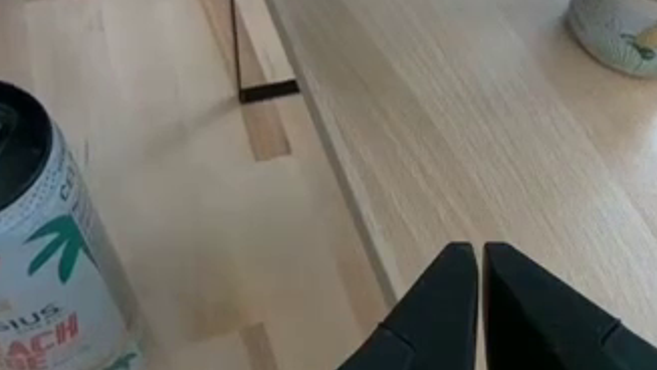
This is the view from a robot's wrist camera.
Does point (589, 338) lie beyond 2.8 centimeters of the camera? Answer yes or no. Yes
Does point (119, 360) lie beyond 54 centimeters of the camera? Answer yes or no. No
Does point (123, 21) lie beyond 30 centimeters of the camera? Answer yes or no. Yes
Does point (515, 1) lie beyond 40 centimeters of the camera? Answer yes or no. No
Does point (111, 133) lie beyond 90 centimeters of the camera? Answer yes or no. No
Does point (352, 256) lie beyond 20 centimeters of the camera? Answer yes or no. Yes
